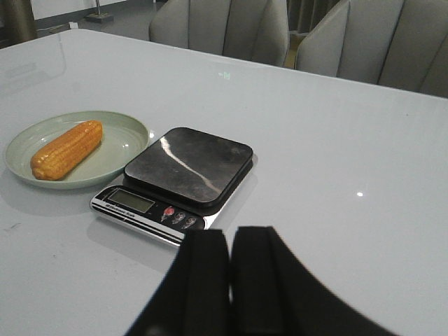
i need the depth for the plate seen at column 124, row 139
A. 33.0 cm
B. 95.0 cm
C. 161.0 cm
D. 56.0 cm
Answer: D
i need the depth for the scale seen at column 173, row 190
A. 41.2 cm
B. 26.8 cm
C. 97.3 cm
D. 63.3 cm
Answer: A
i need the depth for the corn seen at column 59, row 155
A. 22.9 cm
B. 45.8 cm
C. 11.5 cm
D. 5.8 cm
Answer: B
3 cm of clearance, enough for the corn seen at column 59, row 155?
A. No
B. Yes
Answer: A
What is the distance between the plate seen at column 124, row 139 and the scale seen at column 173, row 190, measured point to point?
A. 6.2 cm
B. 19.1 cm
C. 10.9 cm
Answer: B
